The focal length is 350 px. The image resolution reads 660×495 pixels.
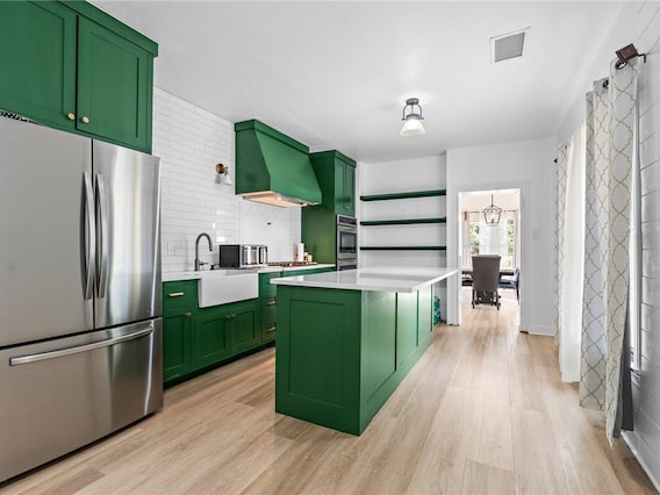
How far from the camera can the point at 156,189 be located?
7.44 ft

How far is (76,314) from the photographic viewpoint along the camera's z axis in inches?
72.9

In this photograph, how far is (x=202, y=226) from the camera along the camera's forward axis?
3.70 m

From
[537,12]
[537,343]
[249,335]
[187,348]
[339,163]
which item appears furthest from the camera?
[339,163]

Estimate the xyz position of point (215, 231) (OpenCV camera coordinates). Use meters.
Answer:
(-1.26, -0.17, 3.86)

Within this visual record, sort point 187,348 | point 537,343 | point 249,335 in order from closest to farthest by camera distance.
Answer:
point 187,348, point 249,335, point 537,343

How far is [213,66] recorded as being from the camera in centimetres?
281

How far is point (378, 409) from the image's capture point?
2.41 m

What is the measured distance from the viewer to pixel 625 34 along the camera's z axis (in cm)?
209

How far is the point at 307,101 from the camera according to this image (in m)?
3.48

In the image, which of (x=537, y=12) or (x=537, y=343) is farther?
(x=537, y=343)

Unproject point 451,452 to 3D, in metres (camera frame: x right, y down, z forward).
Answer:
(0.67, 1.13, 1.94)

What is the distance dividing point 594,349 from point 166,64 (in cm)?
379

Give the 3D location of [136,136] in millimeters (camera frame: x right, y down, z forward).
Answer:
(-1270, -728, 2299)

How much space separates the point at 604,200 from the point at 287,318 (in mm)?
2194

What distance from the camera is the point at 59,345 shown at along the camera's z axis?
1.78m

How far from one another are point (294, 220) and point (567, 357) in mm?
3755

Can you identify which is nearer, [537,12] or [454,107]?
[537,12]

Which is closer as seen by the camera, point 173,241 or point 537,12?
point 537,12

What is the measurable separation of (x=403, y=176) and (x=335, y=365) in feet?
14.3

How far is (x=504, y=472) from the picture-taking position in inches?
69.6

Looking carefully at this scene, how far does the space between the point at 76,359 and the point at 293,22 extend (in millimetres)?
2345

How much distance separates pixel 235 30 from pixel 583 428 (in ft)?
11.1
